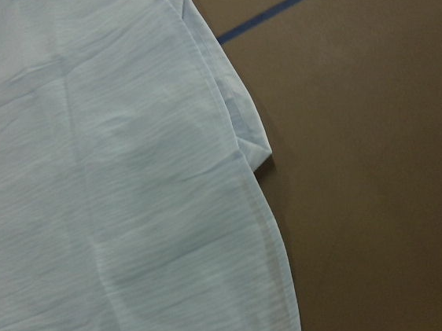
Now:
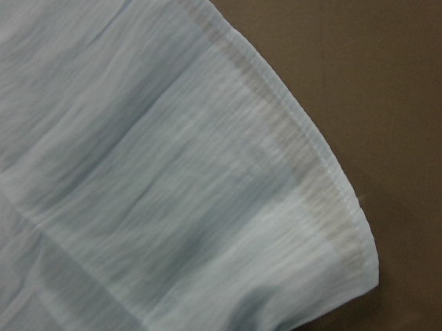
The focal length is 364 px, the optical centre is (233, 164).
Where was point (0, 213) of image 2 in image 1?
[87, 271]
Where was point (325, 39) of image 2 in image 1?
[333, 259]
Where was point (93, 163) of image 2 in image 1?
[151, 268]
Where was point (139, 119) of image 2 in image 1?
[190, 252]
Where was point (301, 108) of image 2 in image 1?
[295, 302]
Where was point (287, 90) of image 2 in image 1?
[291, 284]
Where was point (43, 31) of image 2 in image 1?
[153, 155]
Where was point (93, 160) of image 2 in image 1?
[152, 266]
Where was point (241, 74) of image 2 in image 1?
[266, 255]
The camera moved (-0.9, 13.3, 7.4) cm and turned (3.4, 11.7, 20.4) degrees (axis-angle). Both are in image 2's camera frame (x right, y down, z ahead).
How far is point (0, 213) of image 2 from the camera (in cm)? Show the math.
In image 1: (87, 271)
Lens distortion: small
With the camera's turn undone = (87, 271) rotated by (-3.4, -11.7, -20.4) degrees = (47, 371)
Shift in y = 371 - 213 = 158 px
Pixels from centre = 371 - 164 = 207 px
Depth = (focal length · move down - pixels from centre · move ahead) / shift = (364 · 13.3 - 207 · 7.4) / 158 = (4841.2 - 1531.8) / 158 = 3309.4 / 158 = 20.9 cm
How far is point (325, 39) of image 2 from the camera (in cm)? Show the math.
In image 1: (333, 259)
Lens distortion: small
With the camera's turn undone = (333, 259) rotated by (-3.4, -11.7, -20.4) degrees = (288, 250)
Shift in y = 250 - 39 = 211 px
Pixels from centre = 250 - 164 = 86 px
Depth = (focal length · move down - pixels from centre · move ahead) / shift = (364 · 13.3 - 86 · 7.4) / 211 = (4841.2 - 636.4) / 211 = 4204.8 / 211 = 19.9 cm
